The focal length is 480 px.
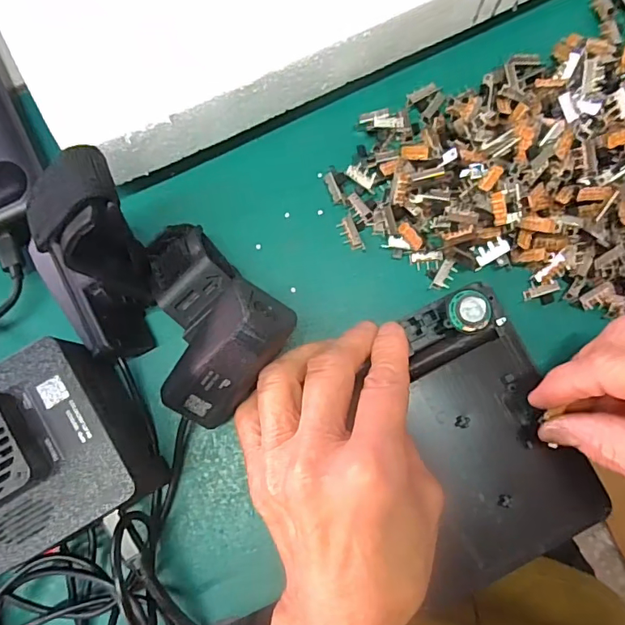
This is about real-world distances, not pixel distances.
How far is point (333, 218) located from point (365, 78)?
0.252 feet

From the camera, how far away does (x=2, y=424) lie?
0.18 m

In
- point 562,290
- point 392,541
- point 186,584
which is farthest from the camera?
point 562,290

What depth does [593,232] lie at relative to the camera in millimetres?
244

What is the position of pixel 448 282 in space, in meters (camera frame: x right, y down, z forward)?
(0.070, -0.014, 0.251)

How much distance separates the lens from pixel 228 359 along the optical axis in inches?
7.72

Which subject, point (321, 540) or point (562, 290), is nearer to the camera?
point (321, 540)

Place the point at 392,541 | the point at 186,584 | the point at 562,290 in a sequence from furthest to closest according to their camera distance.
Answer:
the point at 562,290
the point at 186,584
the point at 392,541

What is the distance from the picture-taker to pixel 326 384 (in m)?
0.19

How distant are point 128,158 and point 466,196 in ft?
0.54

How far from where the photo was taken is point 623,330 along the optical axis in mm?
200

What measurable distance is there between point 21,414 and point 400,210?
195 mm

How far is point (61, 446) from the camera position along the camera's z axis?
187 millimetres

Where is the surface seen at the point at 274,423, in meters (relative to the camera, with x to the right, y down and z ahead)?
(-0.016, 0.048, 0.198)

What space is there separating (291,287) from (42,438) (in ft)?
0.43

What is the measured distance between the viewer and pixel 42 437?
186mm

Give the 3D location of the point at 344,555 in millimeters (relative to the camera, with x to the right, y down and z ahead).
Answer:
(12, 93, 174)

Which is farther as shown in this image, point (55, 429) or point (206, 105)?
point (206, 105)

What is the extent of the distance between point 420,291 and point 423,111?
0.328 ft

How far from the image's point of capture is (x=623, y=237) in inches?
9.35

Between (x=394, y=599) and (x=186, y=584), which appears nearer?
(x=394, y=599)

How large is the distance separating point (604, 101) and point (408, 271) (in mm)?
125

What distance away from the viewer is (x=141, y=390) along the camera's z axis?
9.24 inches
